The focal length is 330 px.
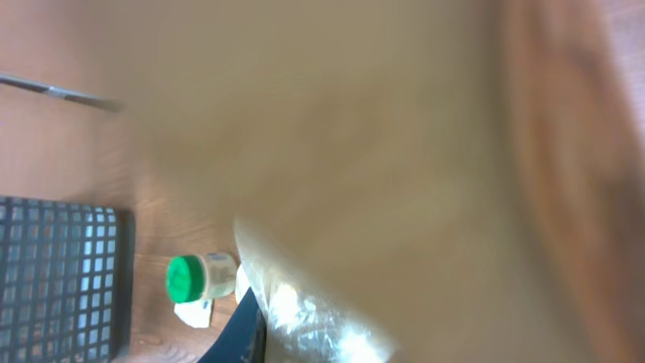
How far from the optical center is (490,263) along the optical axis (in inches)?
10.42

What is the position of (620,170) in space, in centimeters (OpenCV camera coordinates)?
(21.4, -0.7, 23.1)

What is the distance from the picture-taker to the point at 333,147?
1.287 ft

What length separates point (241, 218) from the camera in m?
0.497

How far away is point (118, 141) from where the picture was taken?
884 mm

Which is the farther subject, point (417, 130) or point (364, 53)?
point (364, 53)

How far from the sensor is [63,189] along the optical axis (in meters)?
0.985

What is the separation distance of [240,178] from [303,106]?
0.161m

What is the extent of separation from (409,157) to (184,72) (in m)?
0.539

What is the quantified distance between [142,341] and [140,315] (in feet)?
0.176

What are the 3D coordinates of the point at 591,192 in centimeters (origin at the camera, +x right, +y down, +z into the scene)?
(20.0, 0.9, 23.8)

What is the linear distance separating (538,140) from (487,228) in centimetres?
8.2

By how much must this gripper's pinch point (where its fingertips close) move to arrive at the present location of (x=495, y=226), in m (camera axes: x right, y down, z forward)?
(0.145, 0.003, 0.174)

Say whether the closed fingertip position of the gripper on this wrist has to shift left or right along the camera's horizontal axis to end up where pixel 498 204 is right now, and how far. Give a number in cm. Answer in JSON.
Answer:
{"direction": "right", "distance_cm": 14.9}

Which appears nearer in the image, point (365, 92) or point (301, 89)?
point (365, 92)

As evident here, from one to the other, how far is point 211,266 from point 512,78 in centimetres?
42.8

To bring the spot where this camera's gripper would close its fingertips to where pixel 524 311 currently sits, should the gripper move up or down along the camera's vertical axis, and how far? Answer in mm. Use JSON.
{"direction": "down", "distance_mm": 64}

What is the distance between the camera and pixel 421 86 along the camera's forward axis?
0.328 meters

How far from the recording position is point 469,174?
0.287 m

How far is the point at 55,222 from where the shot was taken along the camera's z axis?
0.635 m

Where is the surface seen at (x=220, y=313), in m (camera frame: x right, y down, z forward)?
(-0.160, 0.214, 0.524)

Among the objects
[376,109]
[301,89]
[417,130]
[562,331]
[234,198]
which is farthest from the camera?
[234,198]

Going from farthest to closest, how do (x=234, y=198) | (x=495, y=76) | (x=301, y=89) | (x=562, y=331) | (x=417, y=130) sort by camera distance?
1. (x=234, y=198)
2. (x=301, y=89)
3. (x=417, y=130)
4. (x=495, y=76)
5. (x=562, y=331)

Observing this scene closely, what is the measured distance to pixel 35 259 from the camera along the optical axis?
603mm

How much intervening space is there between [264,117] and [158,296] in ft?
1.459

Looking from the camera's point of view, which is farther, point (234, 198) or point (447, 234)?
point (234, 198)

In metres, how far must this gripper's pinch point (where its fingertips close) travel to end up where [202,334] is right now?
0.547
